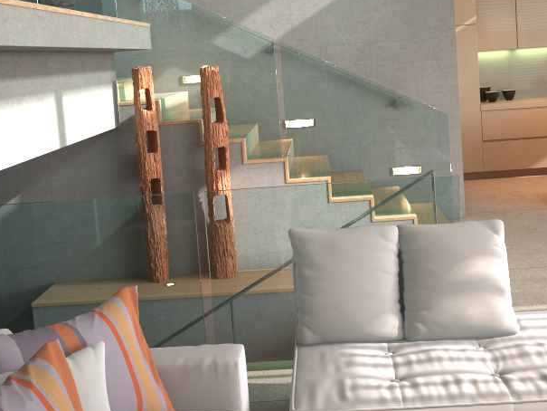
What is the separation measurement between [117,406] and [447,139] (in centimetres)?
408

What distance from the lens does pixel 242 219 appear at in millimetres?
4211

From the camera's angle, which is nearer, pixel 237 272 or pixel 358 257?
pixel 358 257

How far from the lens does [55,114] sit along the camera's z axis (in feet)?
15.4

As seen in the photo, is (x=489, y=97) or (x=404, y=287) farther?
(x=489, y=97)

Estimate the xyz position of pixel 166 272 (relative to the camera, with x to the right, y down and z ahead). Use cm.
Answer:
(-56, 35, 429)

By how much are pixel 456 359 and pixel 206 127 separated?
3.25 metres

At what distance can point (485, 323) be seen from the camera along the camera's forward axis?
3.45 m

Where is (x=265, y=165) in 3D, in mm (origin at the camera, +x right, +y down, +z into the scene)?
(-63, -314, 6207)

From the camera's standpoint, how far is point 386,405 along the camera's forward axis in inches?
115

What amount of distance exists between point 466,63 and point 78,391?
7.73 metres

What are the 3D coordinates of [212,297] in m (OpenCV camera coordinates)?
(-0.32, 0.48, 4.30)

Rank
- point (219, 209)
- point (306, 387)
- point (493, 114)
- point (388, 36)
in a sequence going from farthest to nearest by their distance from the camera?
point (493, 114) → point (388, 36) → point (219, 209) → point (306, 387)

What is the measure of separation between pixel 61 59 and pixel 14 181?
1.81 m

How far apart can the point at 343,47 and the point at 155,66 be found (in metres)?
2.01

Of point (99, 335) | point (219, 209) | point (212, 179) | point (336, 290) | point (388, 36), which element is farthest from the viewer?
point (388, 36)

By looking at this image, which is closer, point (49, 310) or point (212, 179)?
point (49, 310)

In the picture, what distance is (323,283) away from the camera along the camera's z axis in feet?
11.5

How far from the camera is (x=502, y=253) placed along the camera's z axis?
3.50m

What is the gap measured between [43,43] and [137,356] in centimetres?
164

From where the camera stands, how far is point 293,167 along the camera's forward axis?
6.29m

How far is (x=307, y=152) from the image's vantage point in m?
6.26

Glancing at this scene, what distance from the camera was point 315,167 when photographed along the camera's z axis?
628 centimetres
